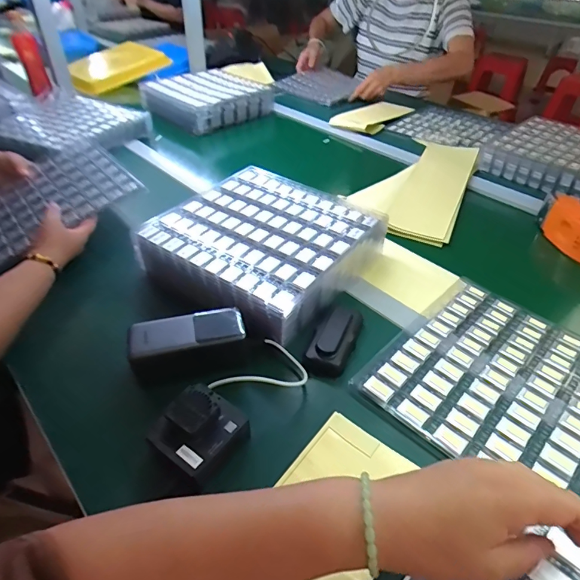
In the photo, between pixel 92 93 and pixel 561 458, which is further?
pixel 92 93

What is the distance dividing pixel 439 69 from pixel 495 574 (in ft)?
4.254

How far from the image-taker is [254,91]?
1.110 m

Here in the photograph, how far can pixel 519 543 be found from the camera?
0.838 ft

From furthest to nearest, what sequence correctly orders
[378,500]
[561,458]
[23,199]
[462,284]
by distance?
[23,199]
[462,284]
[561,458]
[378,500]

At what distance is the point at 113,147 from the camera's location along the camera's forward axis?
3.008 feet

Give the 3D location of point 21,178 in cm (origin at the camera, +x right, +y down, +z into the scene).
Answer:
(-47.8, -19.9, 75.0)

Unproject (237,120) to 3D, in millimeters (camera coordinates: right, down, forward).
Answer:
(-137, -444, 1101)

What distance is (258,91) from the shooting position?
110.9 centimetres

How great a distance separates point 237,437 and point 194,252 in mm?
250

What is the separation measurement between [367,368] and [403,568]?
25.4 cm

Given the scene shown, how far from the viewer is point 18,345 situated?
526 millimetres

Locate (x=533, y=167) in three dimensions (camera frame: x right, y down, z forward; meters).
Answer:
(0.484, -0.244, 0.836)

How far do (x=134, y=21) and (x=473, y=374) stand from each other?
2389 millimetres

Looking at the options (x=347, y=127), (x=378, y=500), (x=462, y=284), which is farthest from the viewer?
(x=347, y=127)

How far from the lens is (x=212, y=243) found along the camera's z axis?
0.564 meters

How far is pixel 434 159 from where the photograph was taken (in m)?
0.914

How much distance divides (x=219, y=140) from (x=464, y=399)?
906mm

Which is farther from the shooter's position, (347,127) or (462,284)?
(347,127)

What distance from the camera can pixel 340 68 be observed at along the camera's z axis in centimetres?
212.5

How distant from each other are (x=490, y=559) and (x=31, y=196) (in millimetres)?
783

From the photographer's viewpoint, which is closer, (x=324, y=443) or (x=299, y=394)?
(x=324, y=443)

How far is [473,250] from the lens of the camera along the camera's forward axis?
0.696 meters
